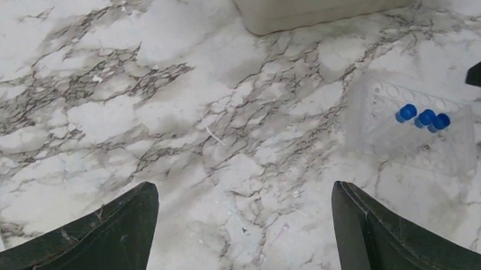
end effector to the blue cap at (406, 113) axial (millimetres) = 153
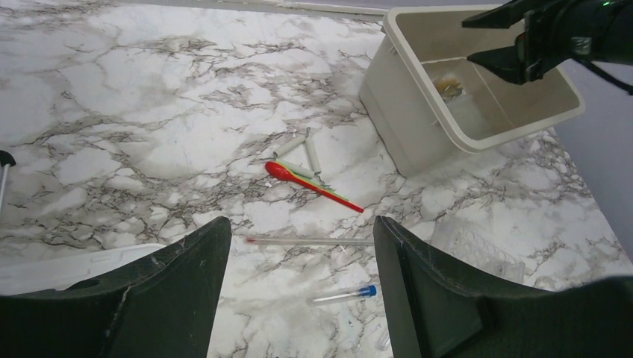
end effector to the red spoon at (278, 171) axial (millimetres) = 200
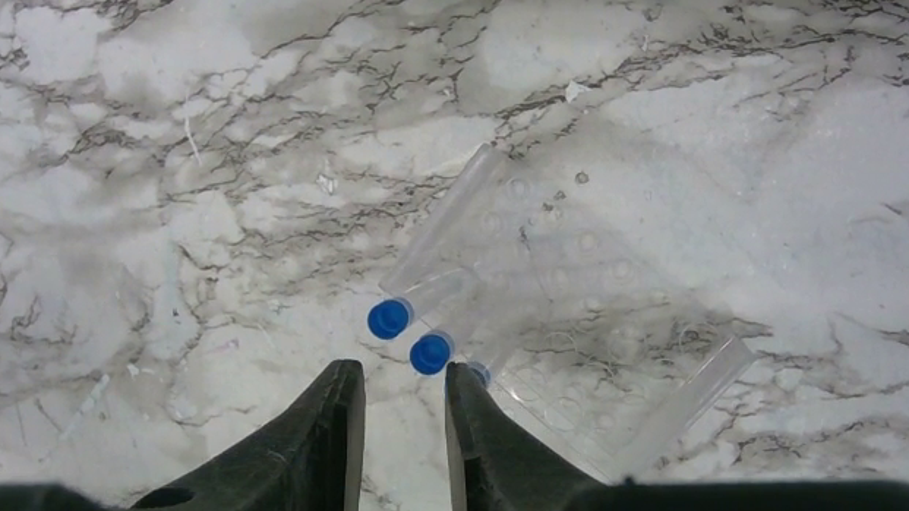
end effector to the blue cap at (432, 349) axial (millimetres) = 43
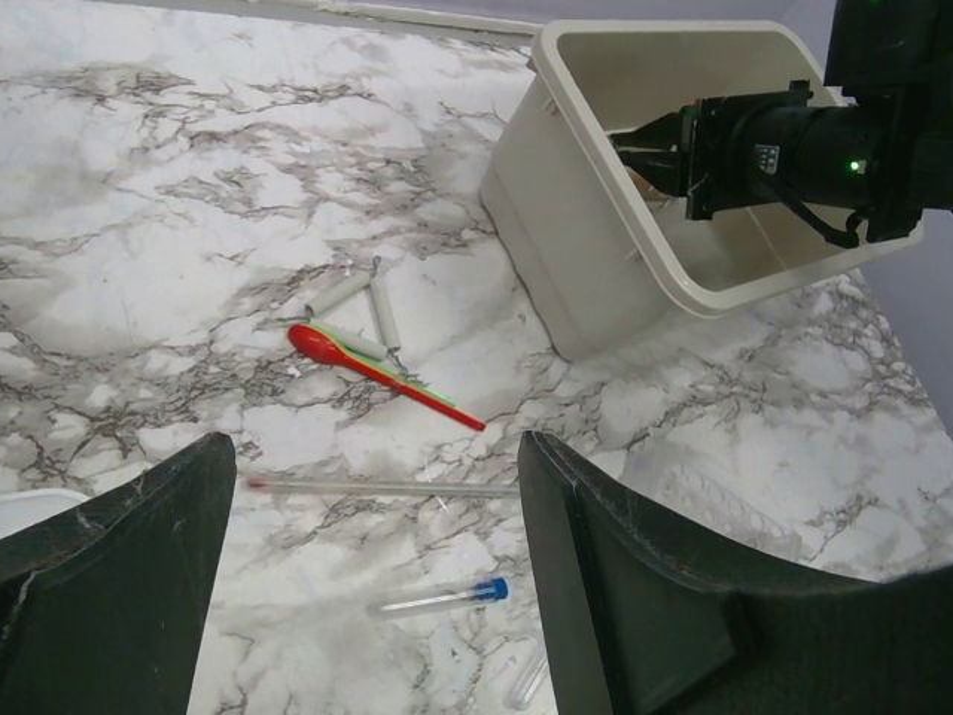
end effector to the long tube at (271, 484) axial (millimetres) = 107
